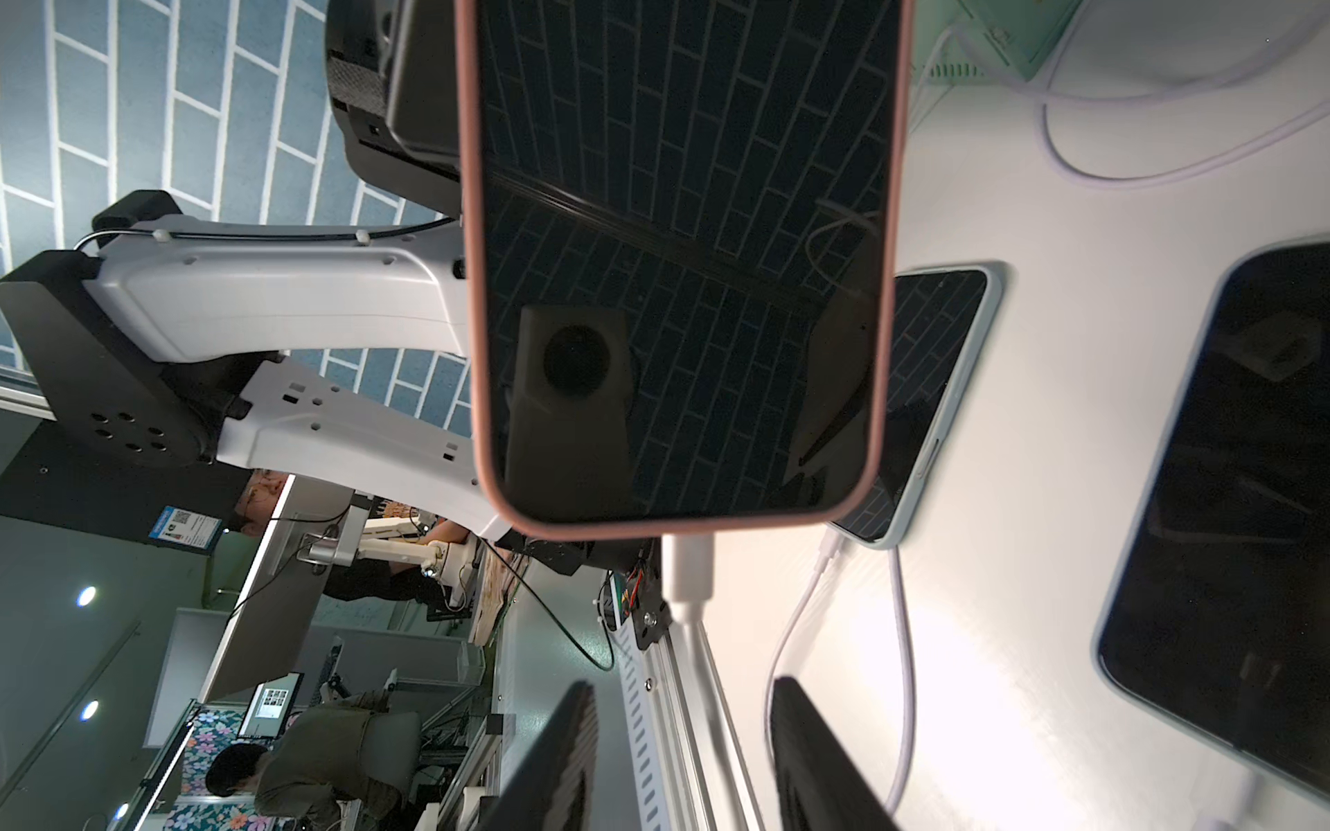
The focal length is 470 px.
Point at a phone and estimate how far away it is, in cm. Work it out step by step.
Location: (949, 301)
Edge pixels: (883, 547), (953, 267)
Size in the image = sqrt((953 - 883)**2 + (547 - 267)**2) = 289 px
Actual size ~ 14.9 cm
Depth = focal length * actual size / size in the image = 470 * 14.9 / 289 = 24.2 cm
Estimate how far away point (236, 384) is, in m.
0.28
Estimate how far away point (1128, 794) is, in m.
0.15
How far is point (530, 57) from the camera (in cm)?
6.8
